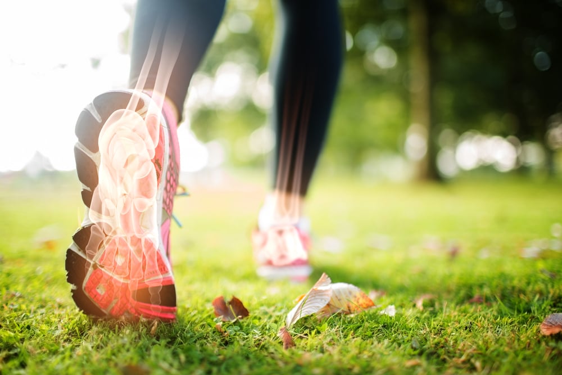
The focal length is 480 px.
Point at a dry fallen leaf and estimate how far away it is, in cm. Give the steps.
Position in the image: (329, 300)
Opposite edges: (288, 313), (366, 294)
Apparent size = sqrt((366 - 288)^2 + (313 - 294)^2) = 80 px
True size: about 9.0 cm
Distance = focal length * true size / apparent size = 480 * 9.0 / 80 = 54.0 cm
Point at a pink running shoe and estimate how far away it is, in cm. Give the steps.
Position in the image: (125, 210)
Opposite edges: (123, 316), (126, 90)
Apparent size = sqrt((126 - 123)^2 + (316 - 90)^2) = 226 px
True size: about 23.3 cm
Distance = focal length * true size / apparent size = 480 * 23.3 / 226 = 49.5 cm
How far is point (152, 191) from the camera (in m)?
0.508
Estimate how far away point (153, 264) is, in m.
0.494
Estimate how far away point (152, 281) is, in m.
0.491
